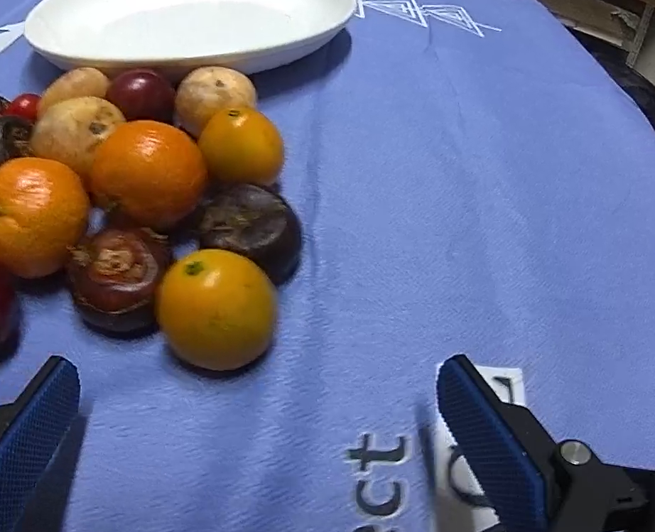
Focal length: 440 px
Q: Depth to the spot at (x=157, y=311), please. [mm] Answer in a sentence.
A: From the lens, the spot at (x=157, y=311) is about 139 mm away.
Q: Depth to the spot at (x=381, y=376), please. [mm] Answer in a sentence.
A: From the lens, the spot at (x=381, y=376) is about 145 mm away.
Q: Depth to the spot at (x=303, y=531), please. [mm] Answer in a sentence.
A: From the lens, the spot at (x=303, y=531) is about 107 mm away.
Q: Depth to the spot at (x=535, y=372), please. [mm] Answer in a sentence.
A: From the lens, the spot at (x=535, y=372) is about 153 mm away.
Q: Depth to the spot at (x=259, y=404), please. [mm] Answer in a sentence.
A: From the lens, the spot at (x=259, y=404) is about 133 mm away.
